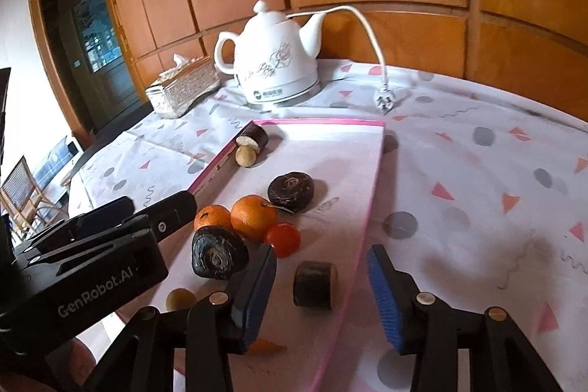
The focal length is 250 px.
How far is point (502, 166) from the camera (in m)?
0.251
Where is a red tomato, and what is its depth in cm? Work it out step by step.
Pixel: (282, 236)
Edges: (272, 226), (294, 251)
Size in the image = √((294 − 272)² + (251 − 226)²) = 33 px
True size ≈ 2.7 cm
Depth = focal length × true size ÷ size in the image = 250 × 2.7 ÷ 33 = 20.5 cm
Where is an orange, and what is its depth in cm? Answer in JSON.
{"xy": [252, 213], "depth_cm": 20.0}
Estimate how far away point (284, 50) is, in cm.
37.3
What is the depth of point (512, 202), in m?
0.213
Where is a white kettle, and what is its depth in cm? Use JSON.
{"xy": [275, 66], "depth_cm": 38.2}
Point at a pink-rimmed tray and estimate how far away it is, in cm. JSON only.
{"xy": [275, 387], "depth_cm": 12.4}
